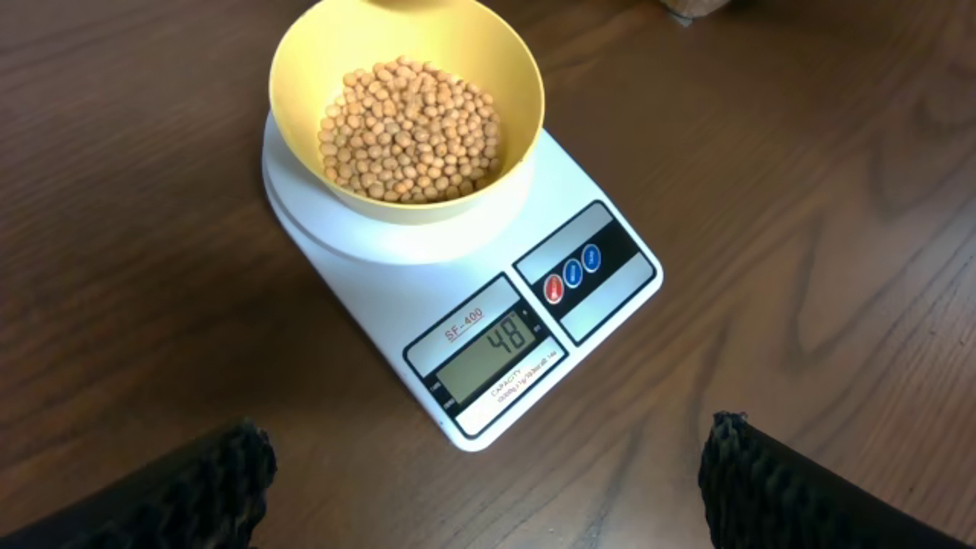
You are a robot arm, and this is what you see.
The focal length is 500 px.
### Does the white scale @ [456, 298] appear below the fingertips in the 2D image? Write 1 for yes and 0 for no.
0

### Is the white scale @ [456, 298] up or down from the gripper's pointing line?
down

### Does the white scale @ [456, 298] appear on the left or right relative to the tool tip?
left

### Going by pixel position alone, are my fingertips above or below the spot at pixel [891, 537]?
above

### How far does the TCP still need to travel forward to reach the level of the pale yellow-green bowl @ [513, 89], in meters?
0.197m

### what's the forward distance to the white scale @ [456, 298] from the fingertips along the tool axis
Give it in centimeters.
15.2cm

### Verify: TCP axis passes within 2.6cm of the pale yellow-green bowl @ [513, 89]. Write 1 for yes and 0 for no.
0

